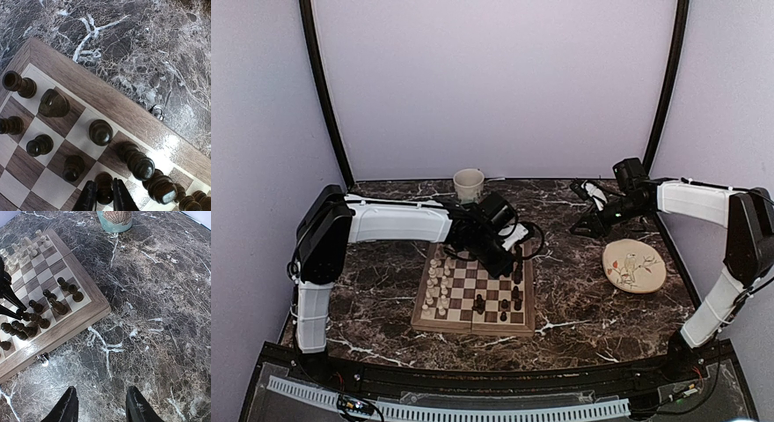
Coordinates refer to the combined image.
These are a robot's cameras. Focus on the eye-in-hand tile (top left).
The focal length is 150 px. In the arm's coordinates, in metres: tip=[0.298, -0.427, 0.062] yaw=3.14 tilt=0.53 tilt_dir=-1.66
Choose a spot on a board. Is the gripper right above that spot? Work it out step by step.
Board: pixel (109, 100)
Going straight down, the gripper lands at: (103, 178)
Offset right in the picture ≈ 0.006 m
Offset up in the picture ≈ 0.061 m
Picture right, in the arm's axes = (cos(yaw), sin(yaw)) = (cos(3.14), sin(3.14)) = (-1.000, 0.002)
Picture up, in the arm's axes = (-sin(yaw), cos(yaw)) = (-0.002, -1.000)
Move = offset right × picture right + offset up × picture up = 0.006 × (-1.000, 0.002) + 0.061 × (-0.002, -1.000) = (-0.006, -0.061) m
Target = tip + move = (0.298, -0.427) + (-0.006, -0.061) = (0.292, -0.488) m
Length of the move = √((-0.006)² + (-0.061)²) = 0.061 m
Lined up (within 0.02 m)? 0.061 ≥ 0.02, so no
